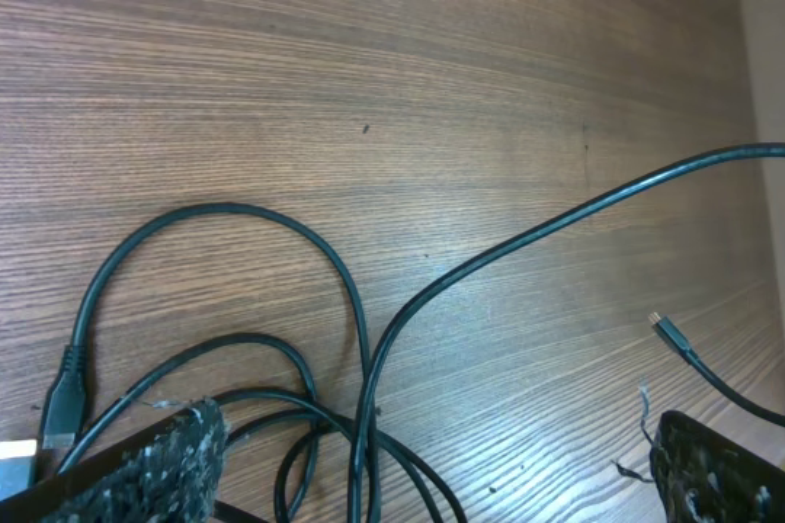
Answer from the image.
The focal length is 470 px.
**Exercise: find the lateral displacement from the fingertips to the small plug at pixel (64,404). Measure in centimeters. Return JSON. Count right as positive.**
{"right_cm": -16.6}

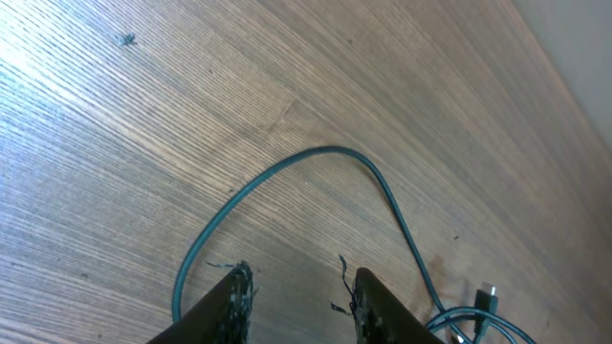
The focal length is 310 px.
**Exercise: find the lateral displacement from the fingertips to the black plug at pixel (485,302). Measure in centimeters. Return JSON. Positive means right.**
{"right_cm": 19.7}

